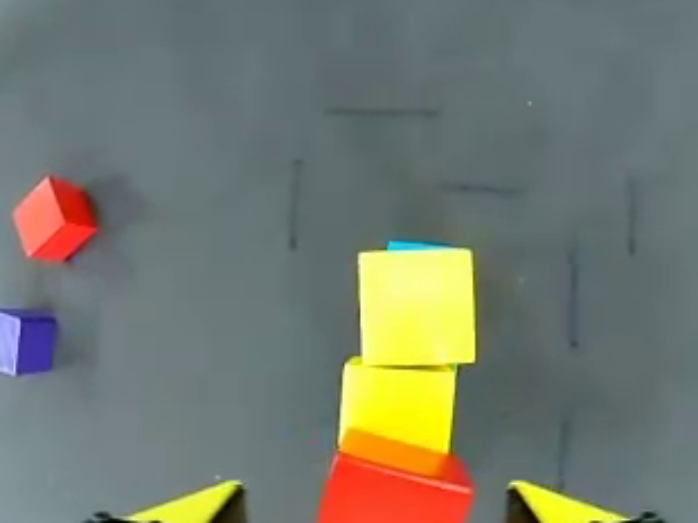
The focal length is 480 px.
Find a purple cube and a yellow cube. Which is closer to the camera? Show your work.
Purple cube: pixel (21, 337), depth ~ 18.4 cm
Yellow cube: pixel (415, 291), depth ~ 12.3 cm
Depths: 12.3 < 18.4
Closer: yellow cube
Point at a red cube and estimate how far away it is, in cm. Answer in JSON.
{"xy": [390, 521], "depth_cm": 9.5}
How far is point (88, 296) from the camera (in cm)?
21.3
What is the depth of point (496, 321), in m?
0.212
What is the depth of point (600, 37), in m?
0.209
